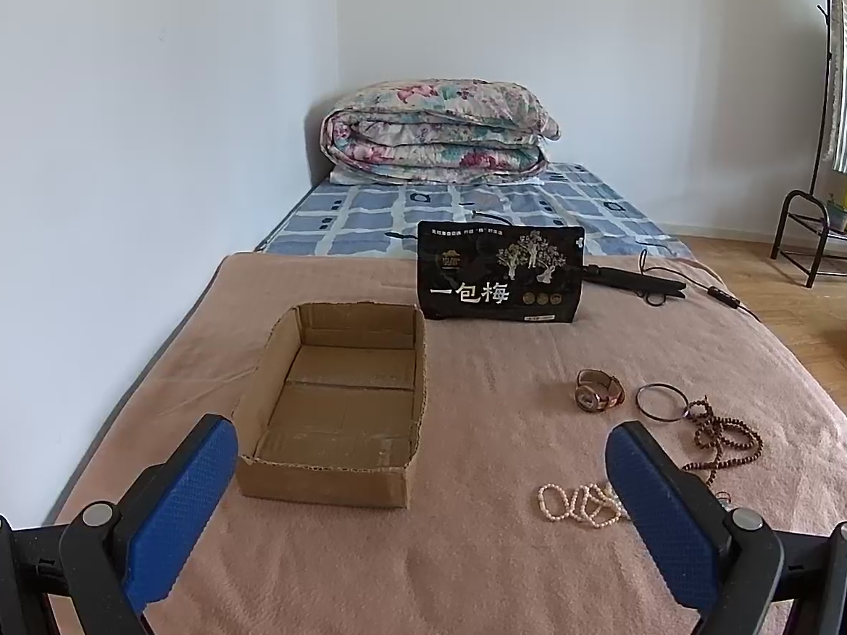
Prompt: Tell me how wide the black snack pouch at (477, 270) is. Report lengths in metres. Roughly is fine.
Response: 0.14 metres

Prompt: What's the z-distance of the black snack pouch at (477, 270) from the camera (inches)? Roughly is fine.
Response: The camera is 25 inches from the black snack pouch at (477, 270).

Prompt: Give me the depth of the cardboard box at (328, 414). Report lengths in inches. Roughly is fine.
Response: It's roughly 18 inches from the lens.

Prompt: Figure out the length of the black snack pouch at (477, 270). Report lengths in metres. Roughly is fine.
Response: Around 0.24 metres, longest side.

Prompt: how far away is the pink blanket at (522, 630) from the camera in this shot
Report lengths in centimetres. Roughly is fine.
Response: Its depth is about 26 centimetres.

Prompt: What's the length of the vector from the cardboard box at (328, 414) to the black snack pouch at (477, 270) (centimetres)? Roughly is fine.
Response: About 29 centimetres, straight-line.

